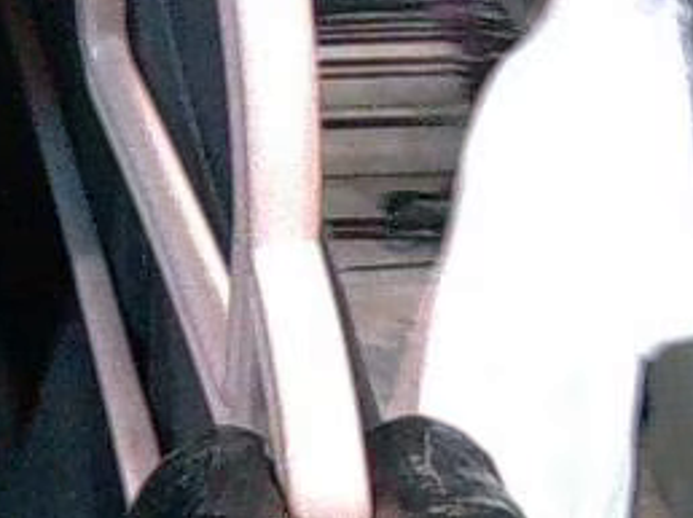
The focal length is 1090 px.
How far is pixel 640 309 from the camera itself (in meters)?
0.889

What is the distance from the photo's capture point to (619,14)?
686 millimetres

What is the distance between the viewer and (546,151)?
623 mm

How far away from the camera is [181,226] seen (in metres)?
0.135

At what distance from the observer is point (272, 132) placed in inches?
3.59

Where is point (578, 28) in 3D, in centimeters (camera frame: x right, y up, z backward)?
(12.6, 12.5, -63.7)

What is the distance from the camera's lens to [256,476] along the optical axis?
0.079m

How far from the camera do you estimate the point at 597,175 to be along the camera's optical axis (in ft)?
2.328

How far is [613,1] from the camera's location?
67.2 centimetres

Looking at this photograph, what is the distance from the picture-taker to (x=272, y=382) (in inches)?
3.33
